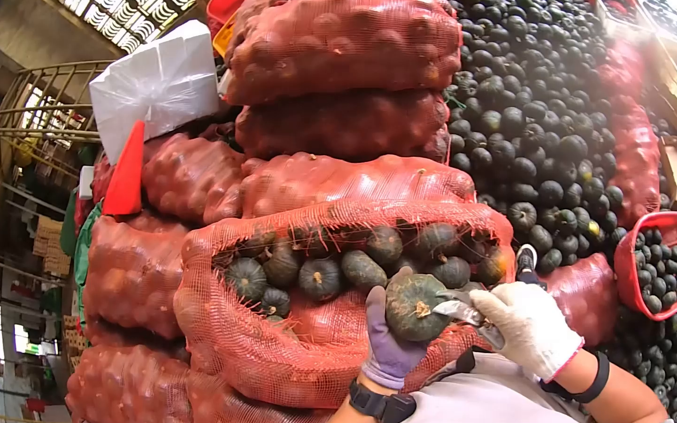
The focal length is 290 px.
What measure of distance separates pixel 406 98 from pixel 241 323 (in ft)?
2.441

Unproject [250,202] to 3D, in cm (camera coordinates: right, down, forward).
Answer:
(-26.6, -2.8, 83.9)

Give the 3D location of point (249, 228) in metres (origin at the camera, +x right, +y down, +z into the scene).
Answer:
(-0.189, 0.033, 0.591)

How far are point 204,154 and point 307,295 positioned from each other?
2.407ft

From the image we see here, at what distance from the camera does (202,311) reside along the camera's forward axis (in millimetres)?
508

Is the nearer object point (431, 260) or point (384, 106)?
point (431, 260)

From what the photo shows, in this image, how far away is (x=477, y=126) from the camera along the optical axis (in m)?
1.128

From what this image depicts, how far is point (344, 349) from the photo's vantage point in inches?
21.30

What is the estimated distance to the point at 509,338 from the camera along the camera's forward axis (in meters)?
0.284

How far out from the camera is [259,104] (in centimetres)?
89.8

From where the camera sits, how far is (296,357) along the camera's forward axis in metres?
0.517

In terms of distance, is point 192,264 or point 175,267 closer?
point 192,264

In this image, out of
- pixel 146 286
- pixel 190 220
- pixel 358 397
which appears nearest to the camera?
pixel 358 397

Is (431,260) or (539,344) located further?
(431,260)

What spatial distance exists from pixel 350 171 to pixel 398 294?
1.593 feet

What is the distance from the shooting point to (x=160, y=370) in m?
0.668

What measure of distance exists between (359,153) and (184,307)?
69.9 centimetres

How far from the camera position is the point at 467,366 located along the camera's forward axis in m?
0.364

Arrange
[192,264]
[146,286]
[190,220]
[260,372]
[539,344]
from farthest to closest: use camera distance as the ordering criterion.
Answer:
[190,220]
[146,286]
[192,264]
[260,372]
[539,344]

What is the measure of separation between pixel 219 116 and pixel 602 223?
83.01 inches

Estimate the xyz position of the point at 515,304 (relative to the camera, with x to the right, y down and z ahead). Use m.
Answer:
(0.216, 0.114, 0.294)

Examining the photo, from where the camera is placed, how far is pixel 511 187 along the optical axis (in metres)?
1.035

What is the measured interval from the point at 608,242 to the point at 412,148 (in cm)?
101.9
